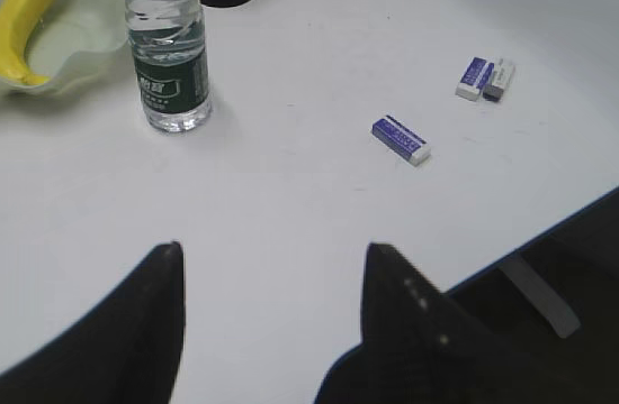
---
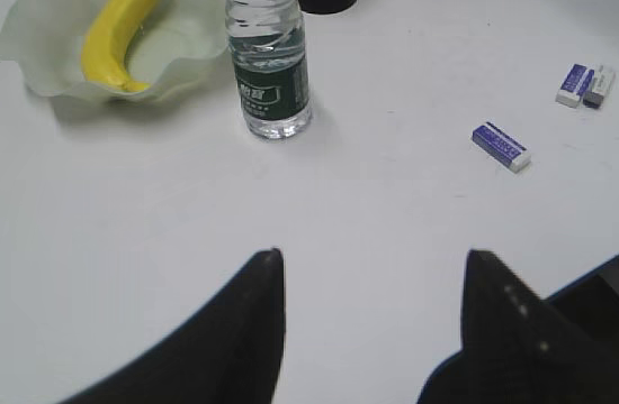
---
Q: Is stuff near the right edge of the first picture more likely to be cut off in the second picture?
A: yes
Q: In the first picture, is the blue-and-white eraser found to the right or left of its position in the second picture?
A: left
